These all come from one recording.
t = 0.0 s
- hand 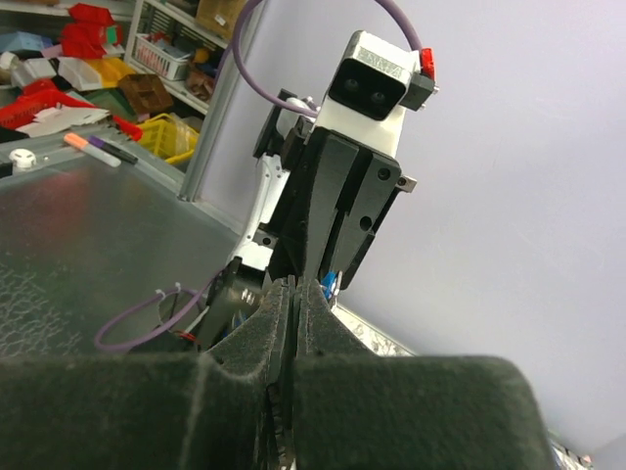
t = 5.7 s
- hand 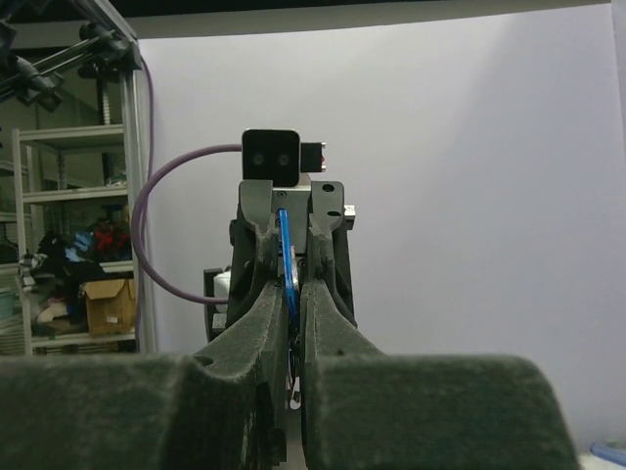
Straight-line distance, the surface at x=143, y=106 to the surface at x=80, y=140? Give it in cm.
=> 200.7
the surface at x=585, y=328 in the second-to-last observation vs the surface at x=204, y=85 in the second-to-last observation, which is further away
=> surface at x=204, y=85 in the second-to-last observation
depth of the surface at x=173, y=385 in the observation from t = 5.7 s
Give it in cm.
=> 3.2
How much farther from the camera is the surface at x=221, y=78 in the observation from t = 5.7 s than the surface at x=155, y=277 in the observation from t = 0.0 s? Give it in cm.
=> 15.7
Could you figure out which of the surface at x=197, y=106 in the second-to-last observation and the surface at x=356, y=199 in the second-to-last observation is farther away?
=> surface at x=197, y=106 in the second-to-last observation
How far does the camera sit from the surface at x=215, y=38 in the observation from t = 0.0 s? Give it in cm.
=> 209.9
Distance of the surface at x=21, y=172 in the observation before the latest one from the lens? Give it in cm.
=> 67.8
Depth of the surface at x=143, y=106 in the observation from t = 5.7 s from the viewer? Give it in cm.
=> 76.3
